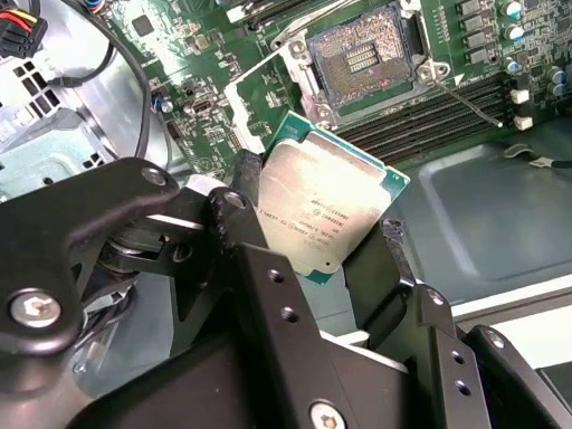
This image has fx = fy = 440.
**Is the green board @ (183,44) or is point (8,221) the farther one from the camera? Return JSON.**
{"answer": "green board @ (183,44)"}

**need distance point (8,221) to the green board @ (183,44)
I need it in cm. Return JSON.**
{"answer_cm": 24.2}

**Depth reading at point (569,197) (cm)? Return JSON.**
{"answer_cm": 25.5}

**Based on this photo, what's the distance between point (569,197) and point (486,19) (cm)? Return JSON.**
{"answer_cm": 11.9}

